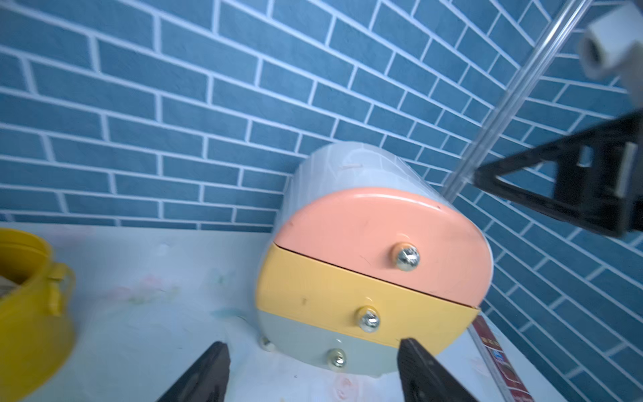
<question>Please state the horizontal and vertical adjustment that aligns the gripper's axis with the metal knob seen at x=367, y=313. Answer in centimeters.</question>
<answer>5.0 centimeters right / 8.5 centimeters down.</answer>
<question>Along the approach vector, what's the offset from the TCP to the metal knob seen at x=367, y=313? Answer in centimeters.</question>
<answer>8.8 centimeters forward.</answer>
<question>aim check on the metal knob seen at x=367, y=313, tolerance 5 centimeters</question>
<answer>No</answer>
